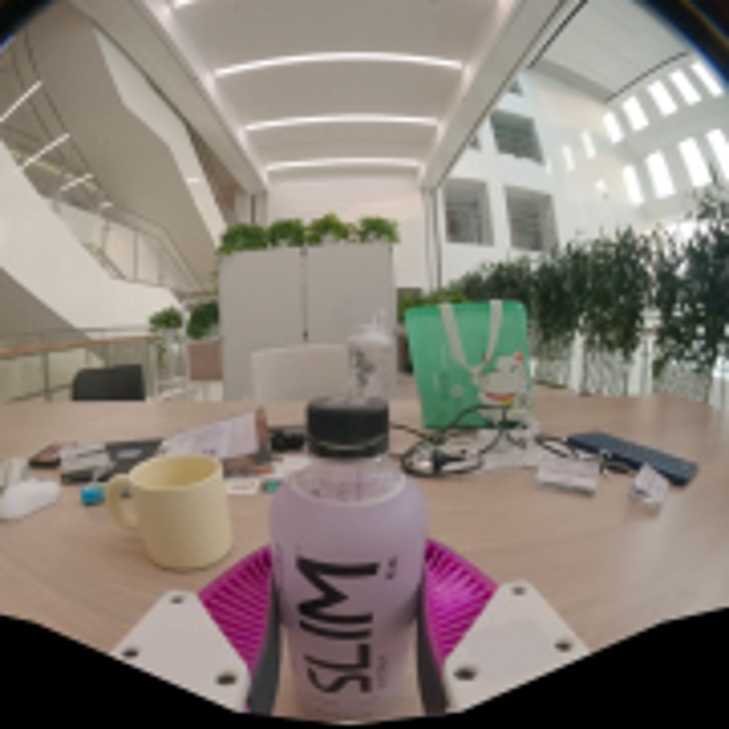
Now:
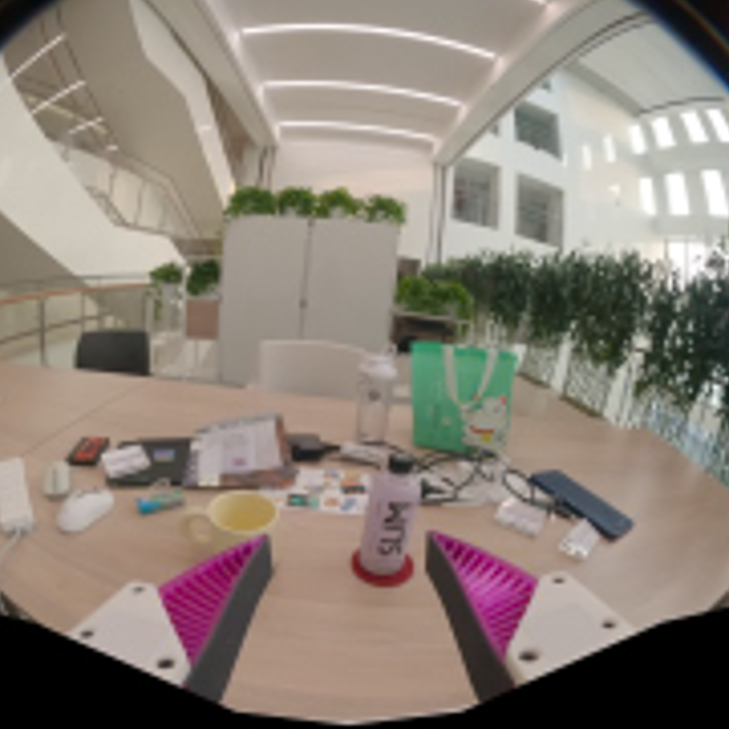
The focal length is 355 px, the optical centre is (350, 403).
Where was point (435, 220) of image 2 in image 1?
[431, 246]
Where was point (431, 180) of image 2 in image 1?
[421, 205]
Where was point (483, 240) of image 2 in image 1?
[481, 257]
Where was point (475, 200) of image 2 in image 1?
[468, 220]
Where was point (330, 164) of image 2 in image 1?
[320, 202]
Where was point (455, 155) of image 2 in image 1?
[441, 177]
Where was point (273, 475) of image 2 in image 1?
[247, 462]
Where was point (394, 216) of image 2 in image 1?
[387, 236]
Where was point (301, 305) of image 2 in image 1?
[304, 337]
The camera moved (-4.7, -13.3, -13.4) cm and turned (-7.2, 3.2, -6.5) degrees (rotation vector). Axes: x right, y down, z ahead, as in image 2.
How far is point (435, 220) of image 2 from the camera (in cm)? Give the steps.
In image 1: (431, 246)
Lens distortion: too large to triangulate
Depth ≈ 661.8 cm
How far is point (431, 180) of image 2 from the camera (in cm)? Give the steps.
In image 1: (421, 205)
Lens distortion: too large to triangulate
Depth ≈ 651.0 cm
